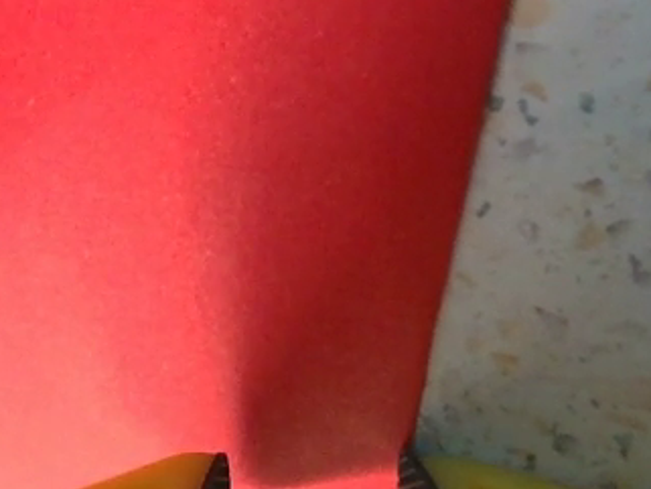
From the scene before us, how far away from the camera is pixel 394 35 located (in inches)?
2.71

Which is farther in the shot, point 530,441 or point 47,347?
point 47,347

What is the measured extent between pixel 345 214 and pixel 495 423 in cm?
2.7

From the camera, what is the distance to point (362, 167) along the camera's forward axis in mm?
76

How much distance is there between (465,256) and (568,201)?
0.012 meters

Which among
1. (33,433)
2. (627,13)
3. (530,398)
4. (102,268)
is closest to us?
(627,13)

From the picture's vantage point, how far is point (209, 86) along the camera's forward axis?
8.1 centimetres

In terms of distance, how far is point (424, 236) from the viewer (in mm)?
78

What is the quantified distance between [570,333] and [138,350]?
0.191 ft

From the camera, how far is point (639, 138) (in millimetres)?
63

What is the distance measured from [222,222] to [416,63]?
1.20 inches

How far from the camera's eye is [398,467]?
0.093 m

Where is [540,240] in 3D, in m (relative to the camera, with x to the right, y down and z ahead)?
(0.019, 0.000, 0.072)

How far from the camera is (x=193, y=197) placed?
8.9 centimetres

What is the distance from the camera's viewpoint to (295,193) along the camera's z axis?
8.2 centimetres

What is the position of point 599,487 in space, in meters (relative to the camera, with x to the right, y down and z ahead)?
(0.027, 0.024, 0.079)

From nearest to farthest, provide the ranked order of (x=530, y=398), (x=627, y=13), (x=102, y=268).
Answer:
(x=627, y=13) < (x=530, y=398) < (x=102, y=268)

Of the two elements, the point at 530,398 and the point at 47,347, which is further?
the point at 47,347

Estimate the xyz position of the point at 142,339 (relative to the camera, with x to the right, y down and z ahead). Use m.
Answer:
(-0.024, 0.013, 0.106)

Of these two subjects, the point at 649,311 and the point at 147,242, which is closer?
the point at 649,311

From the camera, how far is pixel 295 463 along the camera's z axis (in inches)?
3.98

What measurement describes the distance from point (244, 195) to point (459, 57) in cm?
2.9
